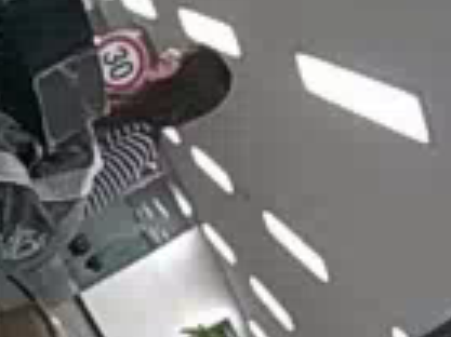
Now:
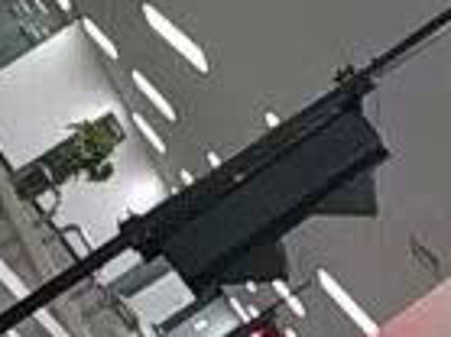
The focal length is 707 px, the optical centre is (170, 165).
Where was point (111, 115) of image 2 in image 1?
[227, 321]
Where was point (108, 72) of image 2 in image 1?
[226, 279]
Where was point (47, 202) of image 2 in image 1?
out of view
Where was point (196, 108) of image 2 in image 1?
[316, 319]
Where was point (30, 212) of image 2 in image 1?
out of view
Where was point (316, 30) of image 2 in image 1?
[445, 243]
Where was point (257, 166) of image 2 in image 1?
out of view
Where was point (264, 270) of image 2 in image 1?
out of view
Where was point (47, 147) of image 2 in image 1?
out of view
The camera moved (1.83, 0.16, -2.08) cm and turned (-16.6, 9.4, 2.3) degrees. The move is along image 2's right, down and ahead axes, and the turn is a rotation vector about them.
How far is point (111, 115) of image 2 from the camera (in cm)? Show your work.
Match in image 1: (227, 321)
Lens distortion: small
Corrected for the turn = (227, 321) rotated by (16.6, -9.4, -2.3) degrees = (112, 113)
Shift in y = 113 − 115 = -2 px, too small to triangulate
Estimated depth ≈ 755.3 cm
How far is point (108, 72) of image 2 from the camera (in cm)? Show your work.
Match in image 1: (226, 279)
Lens distortion: small
Corrected for the turn = (226, 279) rotated by (16.6, -9.4, -2.3) degrees = (109, 72)
Shift in x = 109 − 108 = 1 px, too small to triangulate
Estimated depth ≈ 752.2 cm
